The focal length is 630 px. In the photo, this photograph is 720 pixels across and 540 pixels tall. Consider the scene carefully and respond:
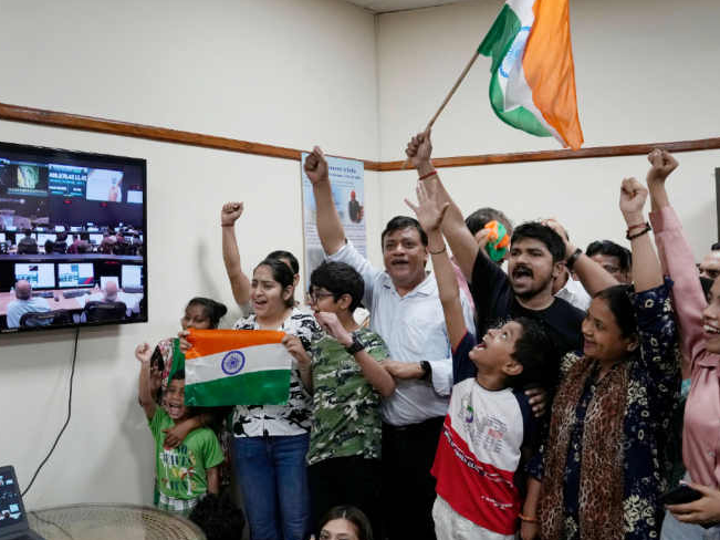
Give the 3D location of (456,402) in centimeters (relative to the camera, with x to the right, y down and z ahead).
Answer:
(33, 46, 223)

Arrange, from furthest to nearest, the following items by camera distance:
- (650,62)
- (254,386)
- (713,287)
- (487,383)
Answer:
(650,62)
(254,386)
(487,383)
(713,287)

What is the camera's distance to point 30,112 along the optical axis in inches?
107

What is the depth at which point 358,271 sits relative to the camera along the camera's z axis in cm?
296

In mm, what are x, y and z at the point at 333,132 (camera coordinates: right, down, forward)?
(-188, -959, 4393)

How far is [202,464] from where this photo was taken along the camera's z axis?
293 cm

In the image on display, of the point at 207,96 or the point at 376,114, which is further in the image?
the point at 376,114

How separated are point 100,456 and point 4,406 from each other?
537 mm

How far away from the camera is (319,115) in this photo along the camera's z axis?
14.0ft

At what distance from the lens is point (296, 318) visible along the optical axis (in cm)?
299

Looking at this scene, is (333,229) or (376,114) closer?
(333,229)

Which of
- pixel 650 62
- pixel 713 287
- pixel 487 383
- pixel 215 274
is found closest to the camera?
pixel 713 287

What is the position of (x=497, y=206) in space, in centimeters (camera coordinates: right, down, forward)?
(100, -47, 469)

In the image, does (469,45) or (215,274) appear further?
(469,45)

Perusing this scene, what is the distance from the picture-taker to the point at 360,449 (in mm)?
2569

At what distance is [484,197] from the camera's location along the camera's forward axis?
4694mm

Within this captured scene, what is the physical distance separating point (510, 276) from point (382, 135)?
8.78 ft

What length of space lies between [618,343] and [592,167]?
9.35ft

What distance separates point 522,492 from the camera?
209 centimetres

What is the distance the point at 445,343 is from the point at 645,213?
2440mm

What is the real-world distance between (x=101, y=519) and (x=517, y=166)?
3639 mm

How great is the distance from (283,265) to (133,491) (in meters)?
1.37

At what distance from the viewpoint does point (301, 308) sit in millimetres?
4149
